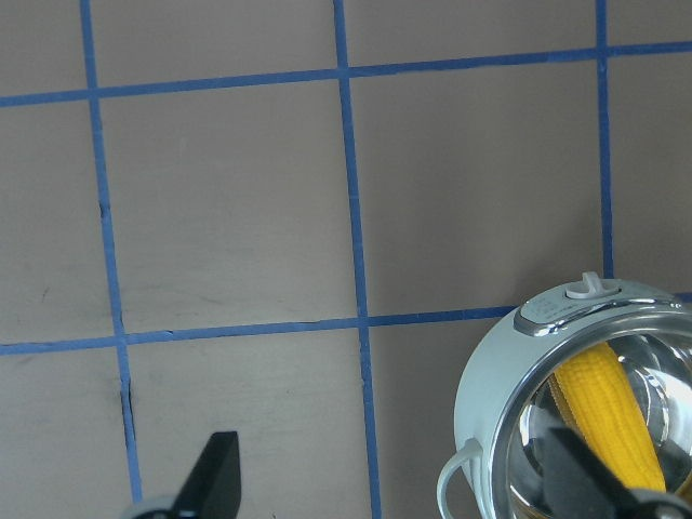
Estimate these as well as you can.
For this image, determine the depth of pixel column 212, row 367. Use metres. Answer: The estimated depth of pixel column 212, row 367 from the camera is 0.495m.
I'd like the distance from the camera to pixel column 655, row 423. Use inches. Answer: From the viewpoint of this photo, pixel column 655, row 423 is 17.6in away.
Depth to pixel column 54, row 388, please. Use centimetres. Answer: From where the picture was taken, pixel column 54, row 388 is about 49.9cm away.
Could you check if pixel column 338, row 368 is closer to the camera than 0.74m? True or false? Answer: true
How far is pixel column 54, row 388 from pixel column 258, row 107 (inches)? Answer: A straight line from pixel column 54, row 388 to pixel column 258, row 107 would be 13.6in long.
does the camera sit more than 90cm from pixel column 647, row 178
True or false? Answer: false
